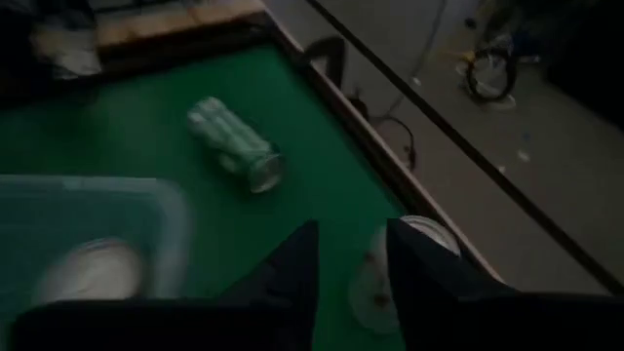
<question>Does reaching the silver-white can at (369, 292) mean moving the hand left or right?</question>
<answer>Right.</answer>
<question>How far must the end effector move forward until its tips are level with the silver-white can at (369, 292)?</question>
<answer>10.7 cm.</answer>
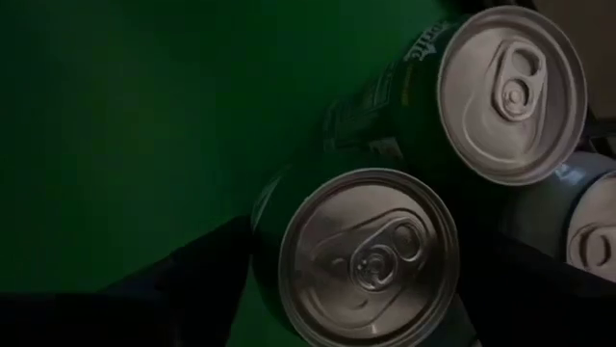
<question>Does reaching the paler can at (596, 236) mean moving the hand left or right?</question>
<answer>Right.</answer>
